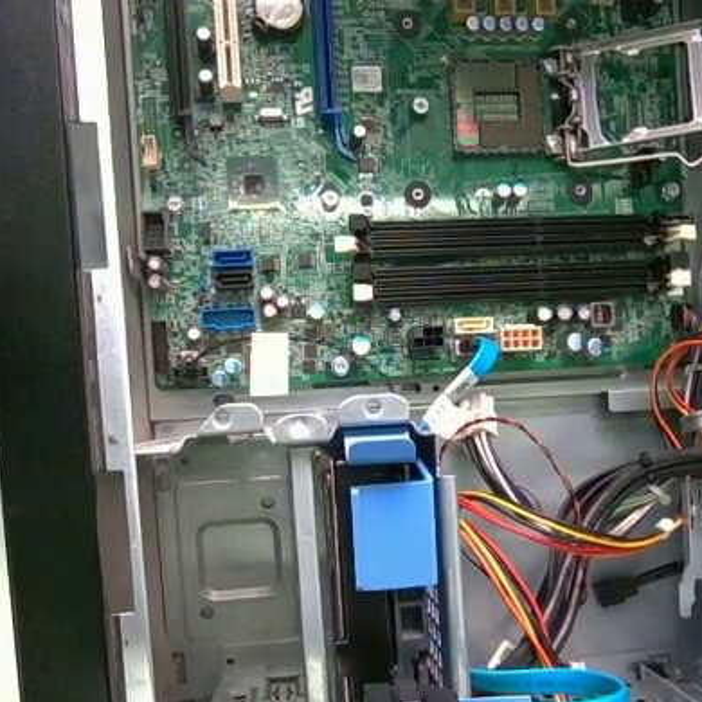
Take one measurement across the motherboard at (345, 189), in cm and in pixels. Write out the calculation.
Real span: about 24.3 cm
Edges: (140, 200), (681, 173)
Span in the image = sqrt((681 - 140)^2 + (200 - 173)^2) = 542 px
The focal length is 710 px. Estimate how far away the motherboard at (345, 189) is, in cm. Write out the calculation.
Distance = focal length * real span / span in the image = 710 * 24.3 / 542 = 31.8 cm
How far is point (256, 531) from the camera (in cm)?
32.5
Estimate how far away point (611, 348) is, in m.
0.326
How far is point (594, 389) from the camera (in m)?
0.335
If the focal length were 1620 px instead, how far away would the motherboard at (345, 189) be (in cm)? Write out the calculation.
Distance = focal length * real span / span in the image = 1620 * 24.3 / 542 = 72.6 cm
